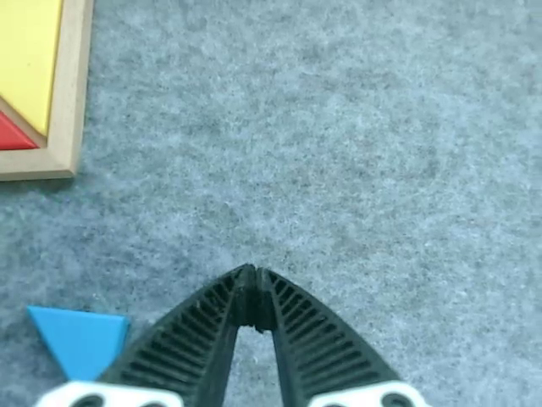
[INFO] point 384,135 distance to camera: 16.5 centimetres
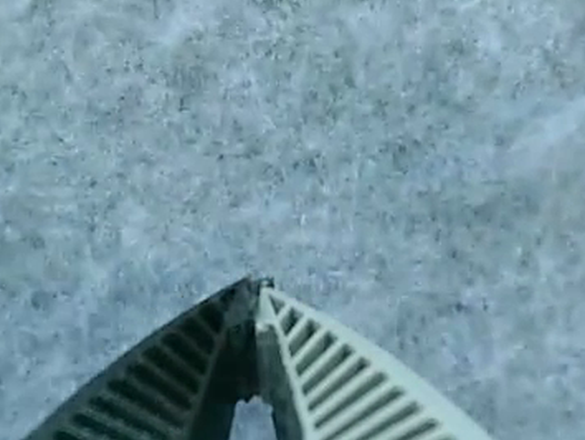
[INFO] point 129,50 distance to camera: 14.0 centimetres
